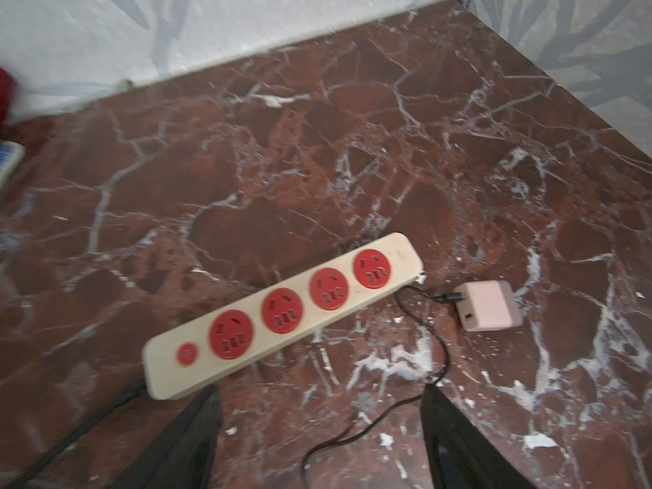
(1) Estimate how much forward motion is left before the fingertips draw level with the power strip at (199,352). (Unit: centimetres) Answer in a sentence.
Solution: To be level with the power strip at (199,352), the gripper must still advance 9.6 cm.
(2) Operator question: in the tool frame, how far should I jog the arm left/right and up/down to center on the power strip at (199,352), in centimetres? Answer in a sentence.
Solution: To center the power strip at (199,352) on the tool axis, the gripper moves 9.4 cm to the left and 8.3 cm down.
